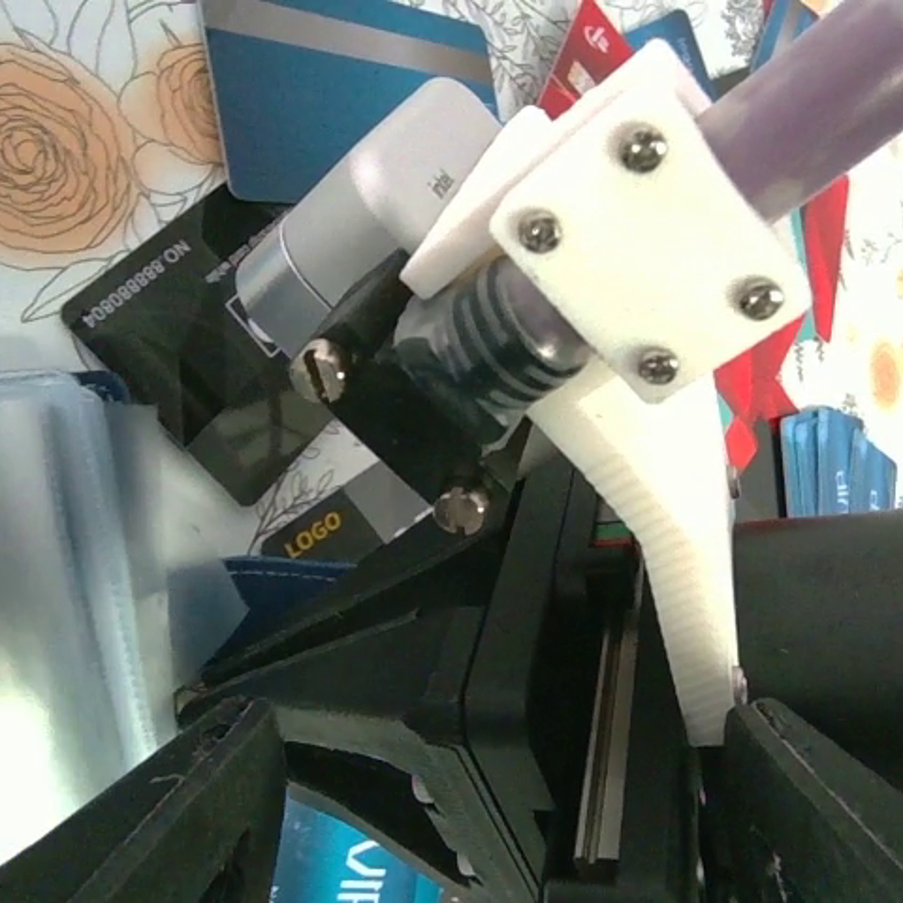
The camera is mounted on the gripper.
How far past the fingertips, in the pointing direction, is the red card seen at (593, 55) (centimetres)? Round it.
21 cm
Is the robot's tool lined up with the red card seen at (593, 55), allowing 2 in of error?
no
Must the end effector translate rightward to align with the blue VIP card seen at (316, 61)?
no
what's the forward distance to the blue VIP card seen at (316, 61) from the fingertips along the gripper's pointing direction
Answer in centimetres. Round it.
14 cm
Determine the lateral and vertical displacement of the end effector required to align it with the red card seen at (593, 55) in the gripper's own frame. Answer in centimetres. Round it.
3 cm to the right, 8 cm up
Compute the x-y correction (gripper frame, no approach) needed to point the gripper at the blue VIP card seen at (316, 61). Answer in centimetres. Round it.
4 cm to the left, 7 cm up
